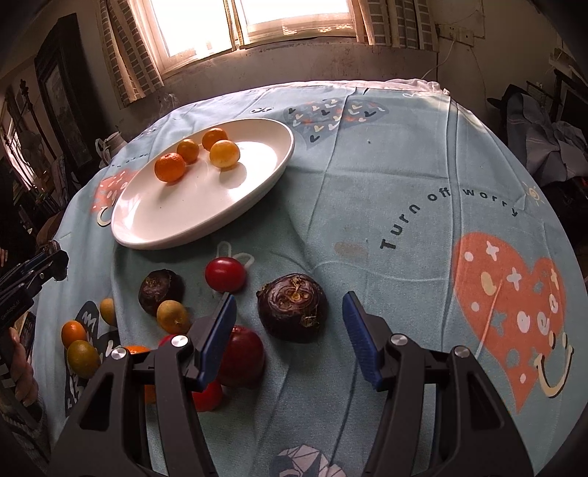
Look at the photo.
Question: Say the depth of pixel <440, 193>. A rough figure will do.
Answer: 18 cm

Question: Which lies at the greater depth: pixel <208, 243> or pixel <265, 140>?
Answer: pixel <265, 140>

Question: Can you tell how far pixel <271, 274> is from the camera? A rough figure will do.
Answer: 17 cm

Question: what is distance between pixel <468, 146> and pixel <208, 243>
A rough figure will do.
Answer: 34 cm

Question: Of pixel <192, 284> and pixel <214, 79>, which one is farther from the camera?
Answer: pixel <214, 79>

Question: what's the real distance pixel <440, 193> to pixel <265, 140>
A rough figure will do.
Answer: 23 cm

Question: Pixel <468, 146> — depth? A rough figure will do.
Answer: 22 cm

